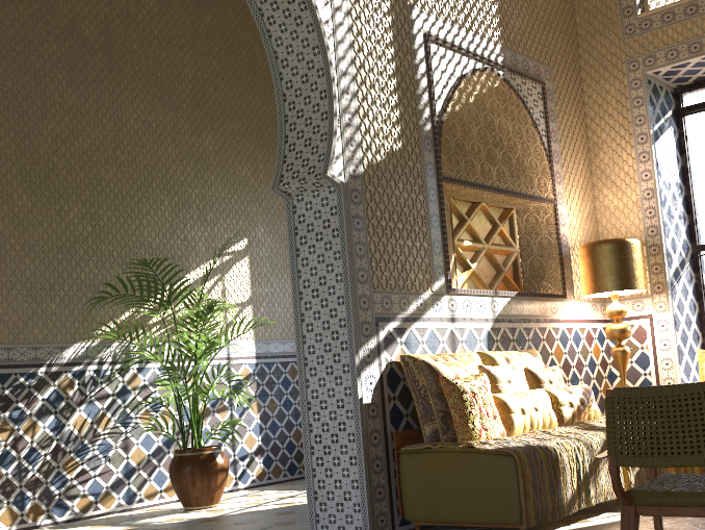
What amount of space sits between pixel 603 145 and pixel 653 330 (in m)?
2.48

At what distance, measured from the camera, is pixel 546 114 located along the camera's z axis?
36.7ft

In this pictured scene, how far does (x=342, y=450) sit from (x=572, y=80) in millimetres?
6366

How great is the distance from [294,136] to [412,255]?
156cm

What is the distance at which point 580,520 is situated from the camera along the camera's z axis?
315 inches

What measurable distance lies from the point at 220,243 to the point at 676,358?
262 inches

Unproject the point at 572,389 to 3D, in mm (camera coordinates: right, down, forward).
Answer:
(2243, 1272, 9265)

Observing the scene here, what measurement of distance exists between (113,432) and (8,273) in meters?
2.41

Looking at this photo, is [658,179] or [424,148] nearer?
[424,148]

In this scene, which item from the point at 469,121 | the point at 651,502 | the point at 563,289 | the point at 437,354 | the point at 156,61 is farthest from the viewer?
the point at 156,61

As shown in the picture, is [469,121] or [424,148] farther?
[469,121]

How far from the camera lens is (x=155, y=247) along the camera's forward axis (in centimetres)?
1284

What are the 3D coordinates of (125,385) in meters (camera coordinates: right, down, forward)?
(-2.97, 1.58, 12.12)

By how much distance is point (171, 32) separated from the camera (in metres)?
13.6

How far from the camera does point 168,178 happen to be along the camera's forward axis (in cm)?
1320

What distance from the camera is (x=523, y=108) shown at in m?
10.8

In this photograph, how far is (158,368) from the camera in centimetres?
1257

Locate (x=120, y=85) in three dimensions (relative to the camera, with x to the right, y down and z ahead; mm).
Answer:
(-3163, -2434, 12807)

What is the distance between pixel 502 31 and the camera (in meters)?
10.7

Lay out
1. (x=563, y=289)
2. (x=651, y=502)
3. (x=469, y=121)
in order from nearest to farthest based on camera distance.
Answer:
(x=651, y=502), (x=469, y=121), (x=563, y=289)

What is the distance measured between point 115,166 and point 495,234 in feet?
17.5

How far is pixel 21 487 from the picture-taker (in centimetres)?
1084

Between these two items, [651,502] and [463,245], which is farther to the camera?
[463,245]
